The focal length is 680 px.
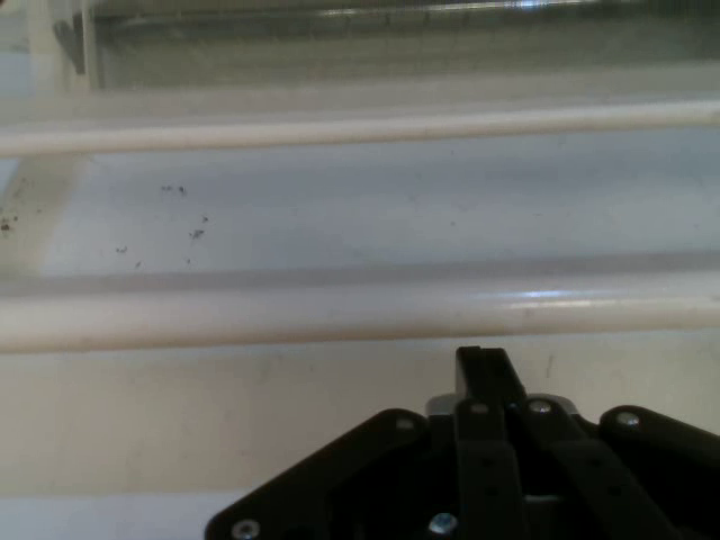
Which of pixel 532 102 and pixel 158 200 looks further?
pixel 158 200

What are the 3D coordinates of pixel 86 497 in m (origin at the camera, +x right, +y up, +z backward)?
(-0.106, -0.088, -0.264)

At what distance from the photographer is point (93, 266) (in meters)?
0.33

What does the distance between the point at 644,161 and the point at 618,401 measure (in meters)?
0.13

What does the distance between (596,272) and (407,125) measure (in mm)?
61

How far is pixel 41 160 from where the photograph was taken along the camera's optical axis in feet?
1.21

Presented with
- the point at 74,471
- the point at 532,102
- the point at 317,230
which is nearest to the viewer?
the point at 532,102

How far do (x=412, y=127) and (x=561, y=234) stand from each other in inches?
7.36

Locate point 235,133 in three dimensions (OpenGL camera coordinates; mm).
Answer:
(-29, 32, -160)

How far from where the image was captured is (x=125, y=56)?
405 millimetres

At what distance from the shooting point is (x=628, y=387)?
0.28 metres

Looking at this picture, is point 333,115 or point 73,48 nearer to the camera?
point 333,115

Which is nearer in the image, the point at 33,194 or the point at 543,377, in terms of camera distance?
the point at 543,377

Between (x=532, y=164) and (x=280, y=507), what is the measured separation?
277 millimetres

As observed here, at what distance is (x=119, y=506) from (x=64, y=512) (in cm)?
2.1

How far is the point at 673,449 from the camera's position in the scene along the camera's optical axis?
0.408 ft

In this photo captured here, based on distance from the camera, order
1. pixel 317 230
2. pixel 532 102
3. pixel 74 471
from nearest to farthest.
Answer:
pixel 532 102, pixel 74 471, pixel 317 230

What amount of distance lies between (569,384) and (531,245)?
7.1 cm

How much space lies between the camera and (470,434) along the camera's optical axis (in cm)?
12.5

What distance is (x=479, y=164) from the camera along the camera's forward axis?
351 millimetres

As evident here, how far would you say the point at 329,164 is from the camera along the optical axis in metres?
0.36

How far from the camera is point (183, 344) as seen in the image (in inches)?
6.97

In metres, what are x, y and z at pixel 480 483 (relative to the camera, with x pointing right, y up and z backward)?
(0.018, -0.033, -0.105)
